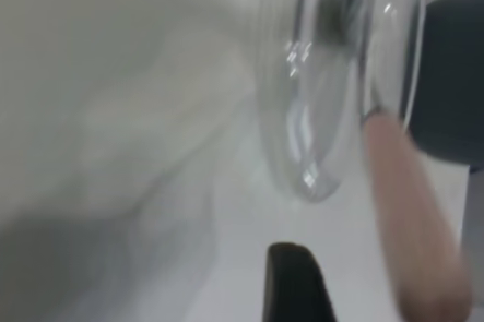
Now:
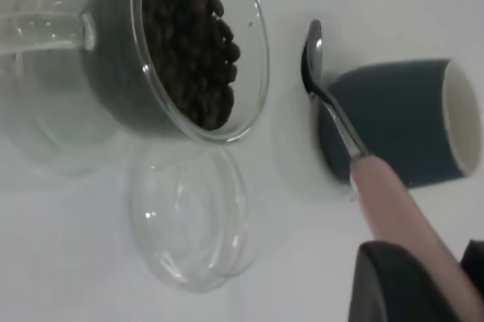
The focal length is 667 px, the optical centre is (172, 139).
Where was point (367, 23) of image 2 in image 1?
out of view
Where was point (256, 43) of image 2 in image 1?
out of view
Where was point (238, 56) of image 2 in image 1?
out of view
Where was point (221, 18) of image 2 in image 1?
out of view
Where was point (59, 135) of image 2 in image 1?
out of view
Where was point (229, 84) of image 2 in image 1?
out of view
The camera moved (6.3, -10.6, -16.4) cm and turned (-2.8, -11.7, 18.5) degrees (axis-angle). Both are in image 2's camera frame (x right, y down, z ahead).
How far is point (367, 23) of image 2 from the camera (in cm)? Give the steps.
Match in image 1: out of view, so can't triangulate
Depth by eye ≈ 58.5 cm
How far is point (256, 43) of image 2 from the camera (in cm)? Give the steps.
Match in image 1: out of view, so can't triangulate
Depth by eye ≈ 29.3 cm
